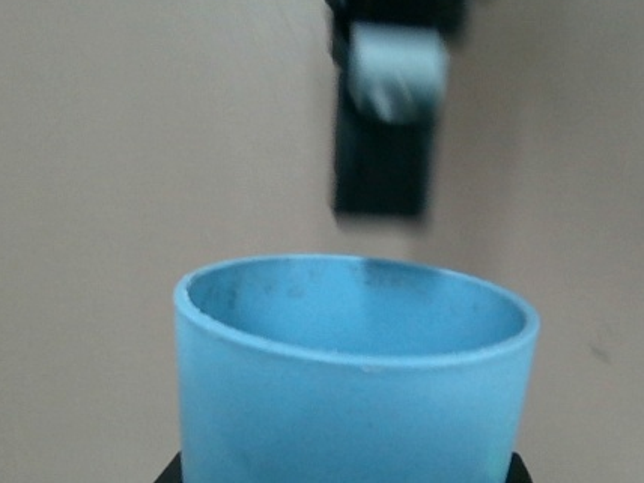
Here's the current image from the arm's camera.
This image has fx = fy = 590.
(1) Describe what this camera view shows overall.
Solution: A light blue cup with an open top fills the lower middle of the view, with small dark tips showing on either side of it at the bottom edge. Above it is a blurry dark object with a pale bluish part on it. The background is a plain greyish-beige surface.
(2) Which is closer to the camera if you compare point column 458, row 388 and point column 136, row 14?
Solution: point column 458, row 388
(3) i need the depth for point column 92, row 20
(Unit: metres)
Solution: approx. 0.455 m
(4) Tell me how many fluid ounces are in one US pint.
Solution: 16 US fluid ounces
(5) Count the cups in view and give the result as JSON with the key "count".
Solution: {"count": 1}
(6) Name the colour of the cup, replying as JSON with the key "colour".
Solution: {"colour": "light blue"}
(7) In terms of distance to the camera, which is greater: the cup at column 349, row 420 or point column 298, row 14?
Solution: point column 298, row 14
